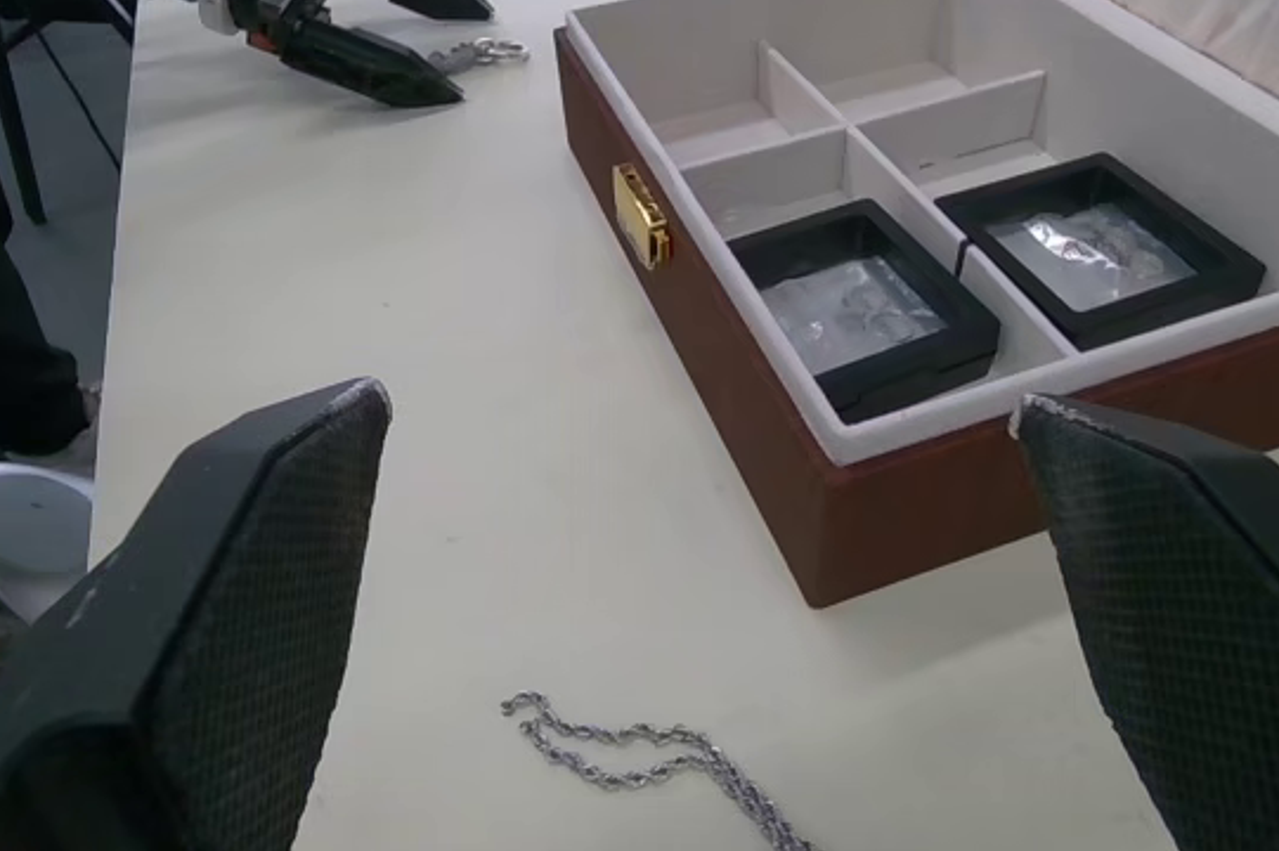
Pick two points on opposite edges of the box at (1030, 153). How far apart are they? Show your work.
Actual size ≈ 19.6 cm
Opposite edges: (646, 292), (1244, 77)
Size in pixels = sqrt((1244 - 646)^2 + (292 - 77)^2) = 635 px
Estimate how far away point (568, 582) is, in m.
0.232
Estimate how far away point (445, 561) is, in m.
0.239
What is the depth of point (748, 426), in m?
0.236
